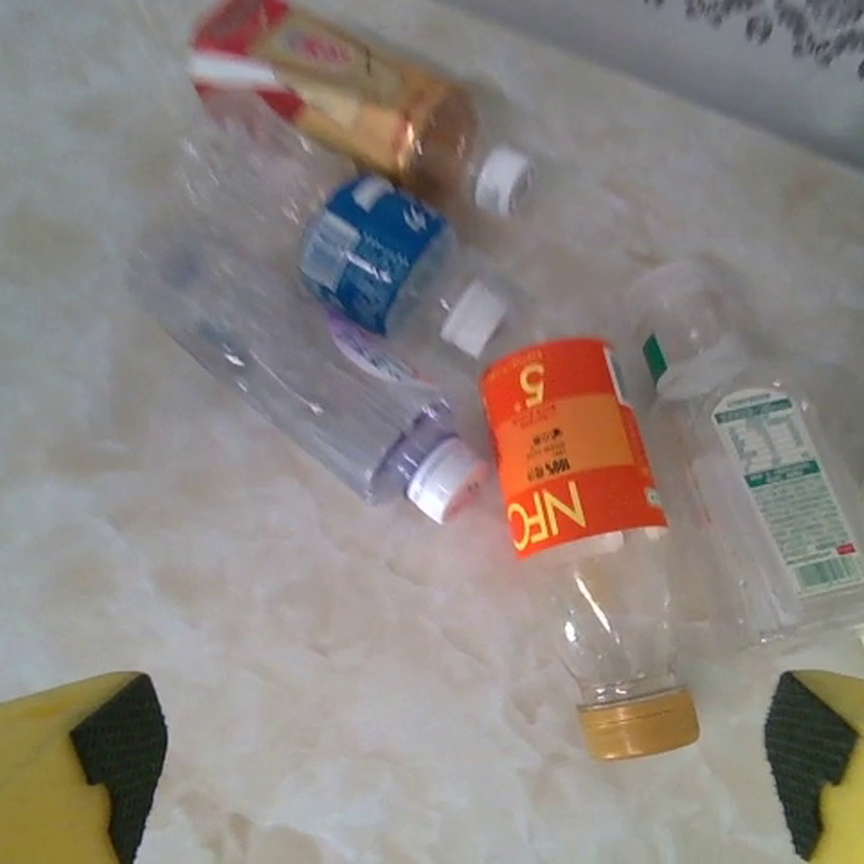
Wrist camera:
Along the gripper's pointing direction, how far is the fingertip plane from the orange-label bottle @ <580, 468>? 15.2 cm
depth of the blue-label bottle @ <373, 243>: 29.7 cm
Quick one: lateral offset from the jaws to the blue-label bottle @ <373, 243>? left: 3.7 cm
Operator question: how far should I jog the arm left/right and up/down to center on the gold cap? right: 5.8 cm / down: 11.3 cm
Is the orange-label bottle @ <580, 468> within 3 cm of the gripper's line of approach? no
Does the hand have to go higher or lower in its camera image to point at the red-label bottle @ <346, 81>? up
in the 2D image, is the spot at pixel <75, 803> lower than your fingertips yes
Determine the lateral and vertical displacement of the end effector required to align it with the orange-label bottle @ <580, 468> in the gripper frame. right: 4.1 cm / down: 4.6 cm
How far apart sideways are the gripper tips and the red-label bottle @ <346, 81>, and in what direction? left: 5.4 cm
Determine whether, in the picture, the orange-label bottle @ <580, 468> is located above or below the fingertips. above
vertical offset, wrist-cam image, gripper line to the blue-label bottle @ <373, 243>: up: 1.7 cm
